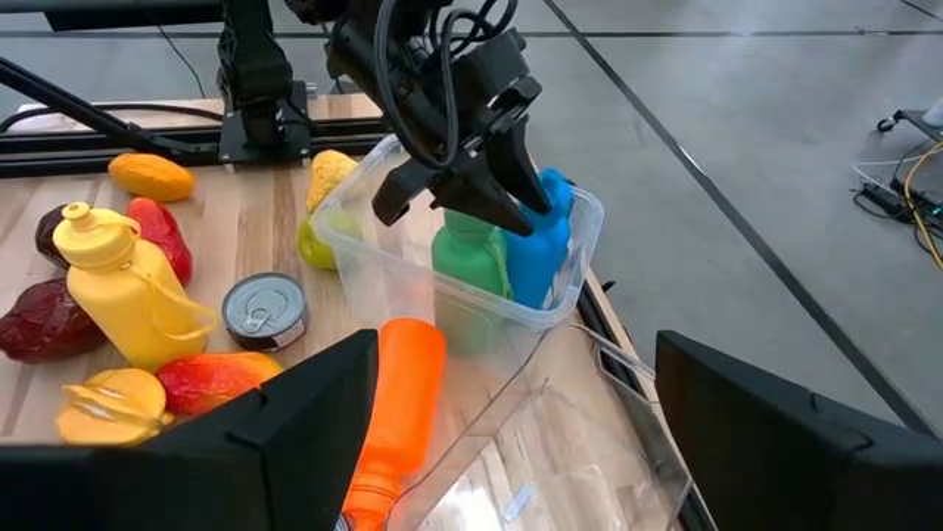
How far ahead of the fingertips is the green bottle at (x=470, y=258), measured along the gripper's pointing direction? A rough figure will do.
32 centimetres from the fingertips.
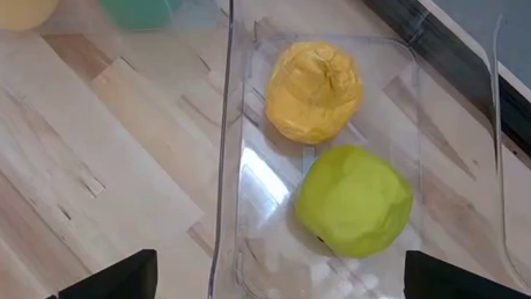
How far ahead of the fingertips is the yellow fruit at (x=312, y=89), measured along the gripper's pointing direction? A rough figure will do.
17 centimetres from the fingertips.
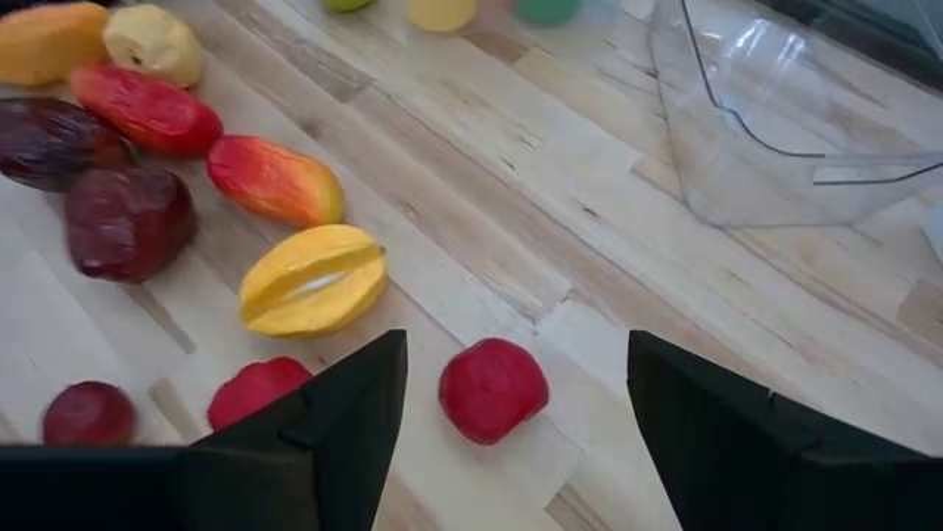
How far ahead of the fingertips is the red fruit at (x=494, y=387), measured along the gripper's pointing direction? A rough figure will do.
14 centimetres from the fingertips.
